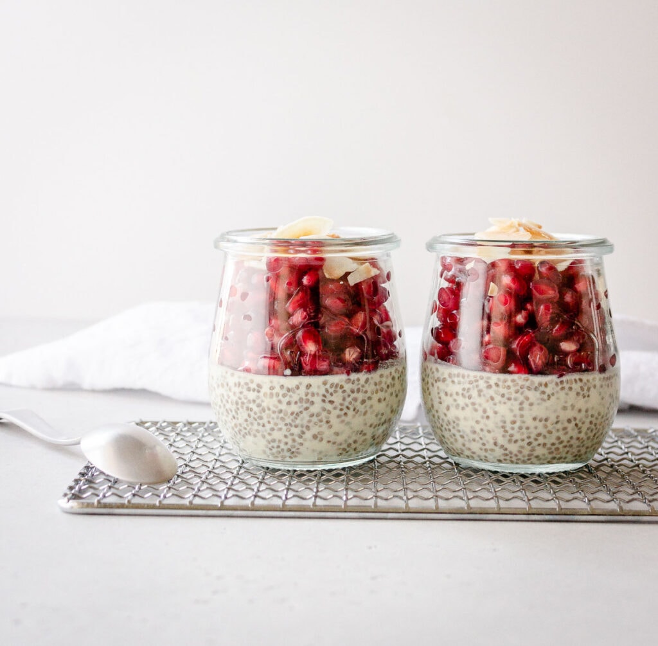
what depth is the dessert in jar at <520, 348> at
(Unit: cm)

43.3 centimeters

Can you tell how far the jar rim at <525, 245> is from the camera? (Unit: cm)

43.1 centimeters

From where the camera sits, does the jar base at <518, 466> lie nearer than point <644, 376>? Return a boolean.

True

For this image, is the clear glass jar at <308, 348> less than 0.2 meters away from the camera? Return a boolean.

False

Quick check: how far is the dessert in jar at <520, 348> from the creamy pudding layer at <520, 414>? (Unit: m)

0.024 meters

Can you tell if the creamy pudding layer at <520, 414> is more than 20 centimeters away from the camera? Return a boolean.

True

